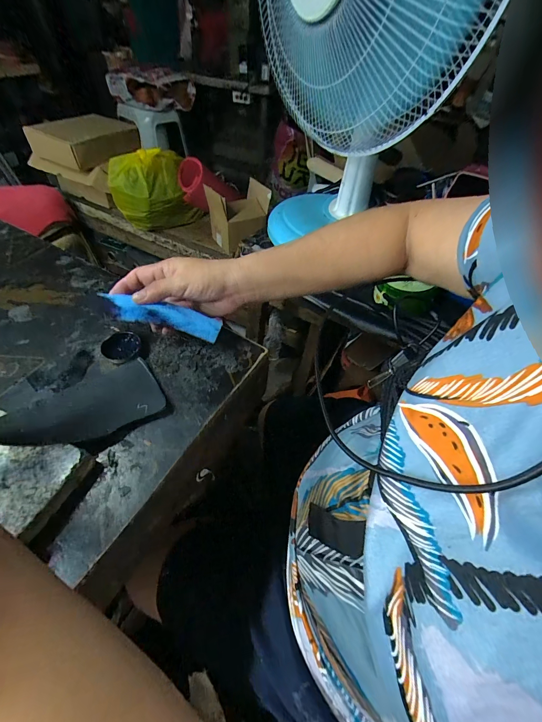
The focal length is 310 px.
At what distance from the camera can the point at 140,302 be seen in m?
0.323

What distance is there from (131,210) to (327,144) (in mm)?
675

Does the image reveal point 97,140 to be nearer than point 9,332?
No

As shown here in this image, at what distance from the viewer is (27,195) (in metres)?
1.066

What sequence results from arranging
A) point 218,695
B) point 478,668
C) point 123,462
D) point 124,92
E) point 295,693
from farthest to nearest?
point 124,92
point 218,695
point 295,693
point 123,462
point 478,668

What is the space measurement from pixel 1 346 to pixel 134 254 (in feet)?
3.117

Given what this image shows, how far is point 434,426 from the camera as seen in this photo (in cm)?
22.7

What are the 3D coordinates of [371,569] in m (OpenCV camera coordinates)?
(0.070, 0.145, 0.212)

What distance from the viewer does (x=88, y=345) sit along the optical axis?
348 mm

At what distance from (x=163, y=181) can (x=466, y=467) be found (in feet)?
3.414

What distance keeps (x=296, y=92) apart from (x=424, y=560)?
63.0 centimetres

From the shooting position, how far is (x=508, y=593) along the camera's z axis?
0.491ft

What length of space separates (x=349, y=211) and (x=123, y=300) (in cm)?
52.8

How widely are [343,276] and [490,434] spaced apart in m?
0.225

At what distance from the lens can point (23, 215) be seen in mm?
1076

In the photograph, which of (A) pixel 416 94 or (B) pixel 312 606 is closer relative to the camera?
(B) pixel 312 606

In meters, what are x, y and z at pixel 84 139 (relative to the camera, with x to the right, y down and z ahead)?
(-0.580, -0.691, 0.950)

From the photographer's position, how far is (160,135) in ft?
6.131

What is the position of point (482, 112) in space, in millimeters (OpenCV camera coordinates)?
(825, -972, 1190)

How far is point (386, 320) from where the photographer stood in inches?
21.10

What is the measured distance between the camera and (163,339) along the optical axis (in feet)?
1.168

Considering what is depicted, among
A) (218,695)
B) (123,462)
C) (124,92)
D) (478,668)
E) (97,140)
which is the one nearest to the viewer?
(478,668)

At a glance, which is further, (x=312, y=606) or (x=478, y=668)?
(x=312, y=606)
